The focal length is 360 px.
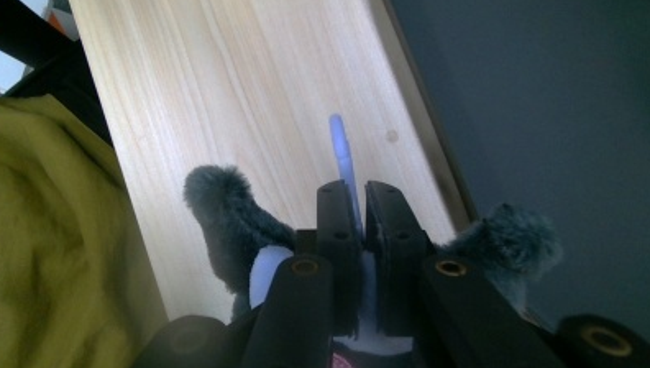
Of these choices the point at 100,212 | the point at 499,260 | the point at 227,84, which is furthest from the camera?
the point at 100,212

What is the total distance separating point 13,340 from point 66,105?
0.20 meters

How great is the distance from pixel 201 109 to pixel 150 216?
68 mm

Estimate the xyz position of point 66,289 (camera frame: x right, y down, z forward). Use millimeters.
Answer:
(-190, 78, 257)

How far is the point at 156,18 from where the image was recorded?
0.21 meters

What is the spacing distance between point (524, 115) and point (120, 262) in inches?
10.86

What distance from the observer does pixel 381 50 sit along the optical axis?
18.2 cm

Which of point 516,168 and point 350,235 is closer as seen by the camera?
point 350,235

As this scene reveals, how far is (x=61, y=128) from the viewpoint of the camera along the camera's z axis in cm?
30.1

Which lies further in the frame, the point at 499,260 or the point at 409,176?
the point at 409,176

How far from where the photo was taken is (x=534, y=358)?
0.05m

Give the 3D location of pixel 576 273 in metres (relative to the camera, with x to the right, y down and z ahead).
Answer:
(0.114, 0.040, 0.159)

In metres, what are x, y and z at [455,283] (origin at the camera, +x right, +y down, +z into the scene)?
(0.024, 0.019, 0.066)

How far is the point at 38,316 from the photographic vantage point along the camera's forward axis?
0.25 m

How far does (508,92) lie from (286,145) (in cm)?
11.1

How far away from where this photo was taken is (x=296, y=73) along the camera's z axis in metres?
0.19

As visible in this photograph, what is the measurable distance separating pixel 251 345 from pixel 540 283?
0.15m

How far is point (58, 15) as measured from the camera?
0.88 meters

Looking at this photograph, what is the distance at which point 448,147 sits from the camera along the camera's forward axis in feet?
0.56

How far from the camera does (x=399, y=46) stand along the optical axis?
0.18 metres

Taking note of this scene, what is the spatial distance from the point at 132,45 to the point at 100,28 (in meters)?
0.03

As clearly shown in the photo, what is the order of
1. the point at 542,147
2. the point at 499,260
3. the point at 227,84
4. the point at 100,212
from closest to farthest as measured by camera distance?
the point at 499,260
the point at 542,147
the point at 227,84
the point at 100,212

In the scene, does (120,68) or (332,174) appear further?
(120,68)
